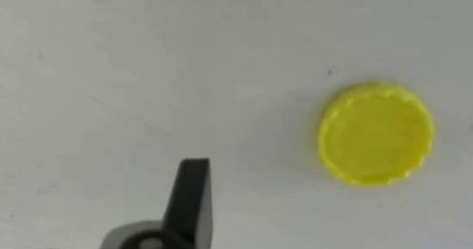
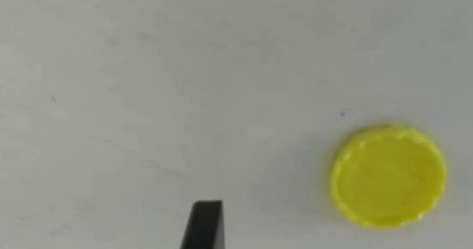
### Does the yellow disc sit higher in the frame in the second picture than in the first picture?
no

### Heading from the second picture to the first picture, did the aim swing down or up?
down

